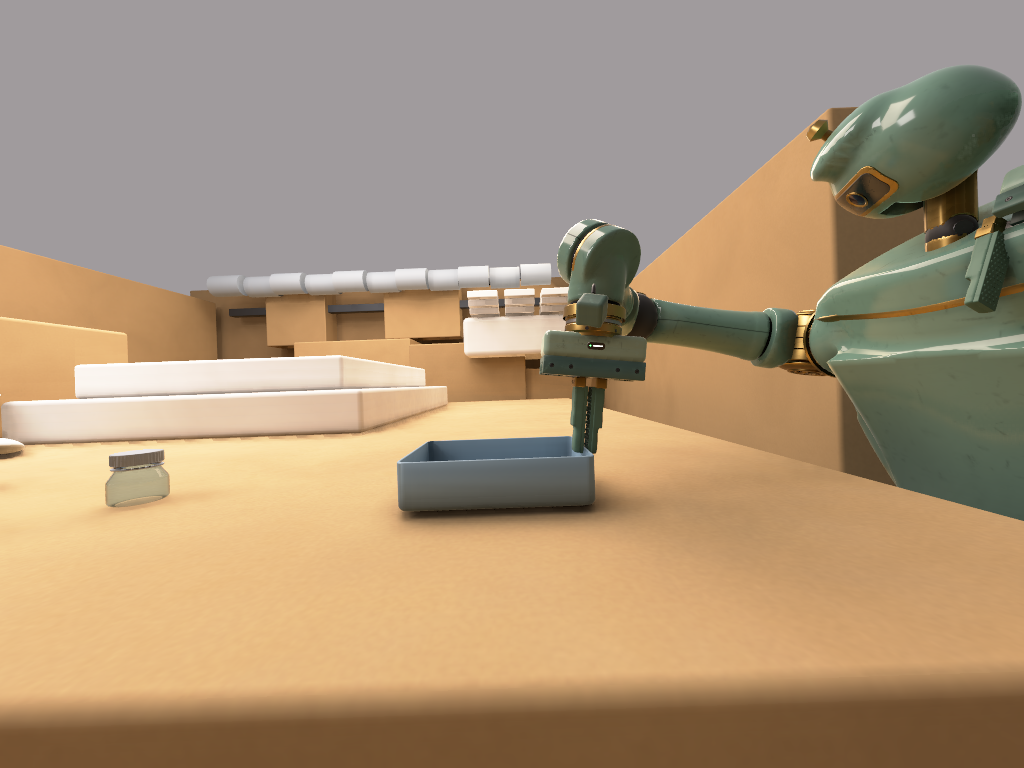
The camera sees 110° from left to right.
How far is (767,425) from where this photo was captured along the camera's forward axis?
1.09m

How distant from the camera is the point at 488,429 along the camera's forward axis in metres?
1.05

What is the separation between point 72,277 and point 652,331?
354.9 cm

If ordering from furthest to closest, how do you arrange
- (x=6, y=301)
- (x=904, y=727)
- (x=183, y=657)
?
(x=6, y=301), (x=183, y=657), (x=904, y=727)

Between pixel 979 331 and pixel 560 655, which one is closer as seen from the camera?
pixel 560 655

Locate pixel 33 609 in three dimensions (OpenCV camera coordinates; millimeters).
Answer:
(-298, 140, 226)

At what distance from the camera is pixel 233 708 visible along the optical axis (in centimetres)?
15.4

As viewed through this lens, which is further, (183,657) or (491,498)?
(491,498)

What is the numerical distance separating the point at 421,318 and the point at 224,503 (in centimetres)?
305.7

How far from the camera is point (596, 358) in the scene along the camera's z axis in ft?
1.29

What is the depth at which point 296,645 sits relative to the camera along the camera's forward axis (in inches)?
7.30

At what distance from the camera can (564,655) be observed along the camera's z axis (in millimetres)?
172

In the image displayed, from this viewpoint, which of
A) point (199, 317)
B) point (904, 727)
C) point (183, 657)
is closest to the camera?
point (904, 727)

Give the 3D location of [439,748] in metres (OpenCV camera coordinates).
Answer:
(-0.030, 0.152, 0.151)

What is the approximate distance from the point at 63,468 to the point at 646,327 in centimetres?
111.5

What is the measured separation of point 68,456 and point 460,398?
222.9 cm

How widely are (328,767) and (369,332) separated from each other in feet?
12.10

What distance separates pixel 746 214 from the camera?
45.41 inches

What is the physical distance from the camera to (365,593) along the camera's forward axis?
0.23m

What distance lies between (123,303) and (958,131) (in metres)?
3.98

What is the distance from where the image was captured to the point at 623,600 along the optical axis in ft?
0.70

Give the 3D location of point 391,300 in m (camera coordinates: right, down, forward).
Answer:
(-1.112, -0.771, 3.354)
